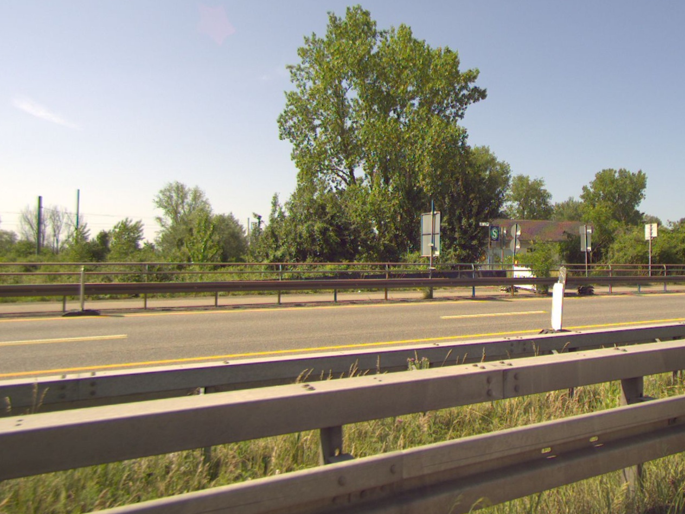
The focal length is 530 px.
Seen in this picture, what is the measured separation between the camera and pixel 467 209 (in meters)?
28.6

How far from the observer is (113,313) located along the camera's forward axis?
14577 mm

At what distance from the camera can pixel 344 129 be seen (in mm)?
38473

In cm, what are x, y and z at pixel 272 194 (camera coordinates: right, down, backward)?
(-364, -323, -2909)

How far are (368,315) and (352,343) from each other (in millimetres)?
3891

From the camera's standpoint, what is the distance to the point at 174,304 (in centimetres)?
1653

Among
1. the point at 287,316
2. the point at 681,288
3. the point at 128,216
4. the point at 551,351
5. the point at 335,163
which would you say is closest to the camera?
the point at 551,351

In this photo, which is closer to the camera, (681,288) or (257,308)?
(257,308)

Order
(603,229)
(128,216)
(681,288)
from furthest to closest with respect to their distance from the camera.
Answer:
(128,216), (603,229), (681,288)

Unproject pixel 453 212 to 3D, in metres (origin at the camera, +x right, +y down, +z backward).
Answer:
(6.08, -2.34, -28.52)

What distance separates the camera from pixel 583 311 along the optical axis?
15394 mm

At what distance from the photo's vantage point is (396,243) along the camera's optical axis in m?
32.0

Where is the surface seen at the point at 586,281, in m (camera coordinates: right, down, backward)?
(13.30, 1.28, -27.83)

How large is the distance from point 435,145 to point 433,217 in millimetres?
9513

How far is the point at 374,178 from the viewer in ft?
107

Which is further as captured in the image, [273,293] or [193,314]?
[273,293]

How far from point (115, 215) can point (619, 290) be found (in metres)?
50.4

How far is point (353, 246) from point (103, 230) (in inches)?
1820

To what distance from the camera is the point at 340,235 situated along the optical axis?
27.7m

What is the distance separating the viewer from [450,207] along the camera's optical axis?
29.5 metres

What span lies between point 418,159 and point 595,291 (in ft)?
41.8

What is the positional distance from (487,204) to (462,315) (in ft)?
48.5

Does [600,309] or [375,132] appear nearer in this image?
[600,309]
